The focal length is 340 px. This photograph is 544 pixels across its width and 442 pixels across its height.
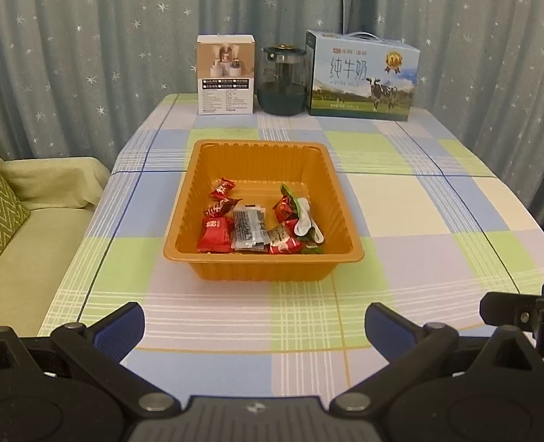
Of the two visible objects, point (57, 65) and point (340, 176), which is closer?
point (340, 176)

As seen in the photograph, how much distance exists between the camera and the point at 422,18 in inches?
32.35

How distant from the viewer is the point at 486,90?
1014 mm

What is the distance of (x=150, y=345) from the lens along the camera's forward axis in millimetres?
322

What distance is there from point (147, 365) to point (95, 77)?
937 millimetres

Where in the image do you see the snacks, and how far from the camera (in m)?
[260, 225], 0.442 m

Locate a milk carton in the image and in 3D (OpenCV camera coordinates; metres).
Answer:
(361, 74), at (0.222, -0.357, 0.750)

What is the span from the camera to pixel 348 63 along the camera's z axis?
2.401 ft

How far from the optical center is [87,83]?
0.890m

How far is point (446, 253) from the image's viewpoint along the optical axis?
1.491 feet

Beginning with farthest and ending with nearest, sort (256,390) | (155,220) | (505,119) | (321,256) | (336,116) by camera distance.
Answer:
(505,119)
(336,116)
(155,220)
(321,256)
(256,390)

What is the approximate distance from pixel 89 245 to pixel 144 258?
9.3 centimetres

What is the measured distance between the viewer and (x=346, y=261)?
1.139ft

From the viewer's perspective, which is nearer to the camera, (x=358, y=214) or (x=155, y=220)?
(x=155, y=220)

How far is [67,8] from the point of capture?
729mm

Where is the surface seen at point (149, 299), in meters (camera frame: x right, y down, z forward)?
(-0.142, 0.091, 0.367)

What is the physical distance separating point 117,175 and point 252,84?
0.384m

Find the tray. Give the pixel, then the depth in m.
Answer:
(264, 153), 0.545 m

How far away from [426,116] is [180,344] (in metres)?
0.907

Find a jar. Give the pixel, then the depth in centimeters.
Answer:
[282,81], 75.1 centimeters

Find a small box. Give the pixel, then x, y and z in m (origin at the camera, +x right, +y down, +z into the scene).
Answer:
(225, 74), at (-0.106, -0.341, 0.728)

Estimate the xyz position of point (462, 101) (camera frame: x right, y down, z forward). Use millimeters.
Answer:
(671, -417, 992)
